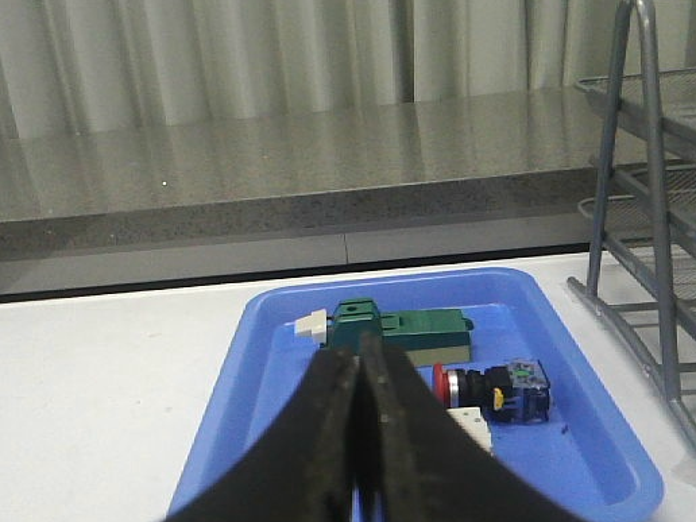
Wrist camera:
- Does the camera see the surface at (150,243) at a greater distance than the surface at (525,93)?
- Nope.
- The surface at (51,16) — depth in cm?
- Approx. 124.5 cm.
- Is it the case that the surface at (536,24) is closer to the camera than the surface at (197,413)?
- Nope.
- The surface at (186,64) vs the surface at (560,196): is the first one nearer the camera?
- Nope.
